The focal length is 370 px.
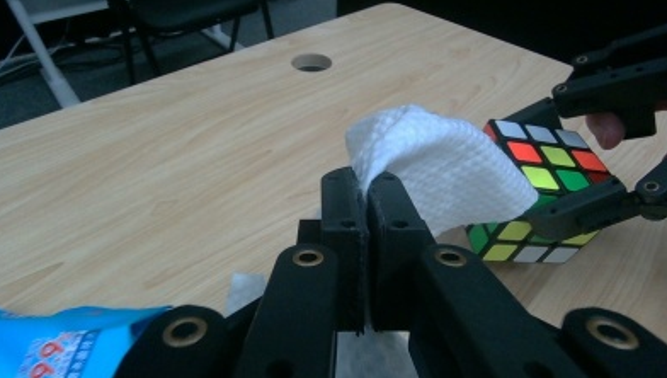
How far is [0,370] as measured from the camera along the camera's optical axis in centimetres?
13.5

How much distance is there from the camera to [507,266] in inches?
9.98

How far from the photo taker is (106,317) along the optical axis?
0.531 feet

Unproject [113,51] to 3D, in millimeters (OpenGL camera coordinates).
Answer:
(-1060, 658, -1732)

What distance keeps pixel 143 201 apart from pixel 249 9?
1.02 meters

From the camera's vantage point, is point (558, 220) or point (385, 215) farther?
point (558, 220)

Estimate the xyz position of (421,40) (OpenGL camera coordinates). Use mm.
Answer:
(120, 205, -511)

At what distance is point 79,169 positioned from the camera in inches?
12.00

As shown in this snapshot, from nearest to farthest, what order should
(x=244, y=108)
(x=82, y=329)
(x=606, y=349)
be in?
(x=606, y=349), (x=82, y=329), (x=244, y=108)

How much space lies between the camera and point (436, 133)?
0.355 feet

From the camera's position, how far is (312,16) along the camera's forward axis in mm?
1967

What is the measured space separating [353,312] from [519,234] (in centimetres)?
15.8

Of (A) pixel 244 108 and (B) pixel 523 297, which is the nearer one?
(B) pixel 523 297

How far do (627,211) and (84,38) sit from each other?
7.032 feet

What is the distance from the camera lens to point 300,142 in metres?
0.34

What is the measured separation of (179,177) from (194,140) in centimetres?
5.0

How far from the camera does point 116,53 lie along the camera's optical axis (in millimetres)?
1724

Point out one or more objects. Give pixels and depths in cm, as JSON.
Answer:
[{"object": "wipe", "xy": [439, 166], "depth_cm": 11.7}, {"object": "packet", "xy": [43, 349], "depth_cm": 14.1}]
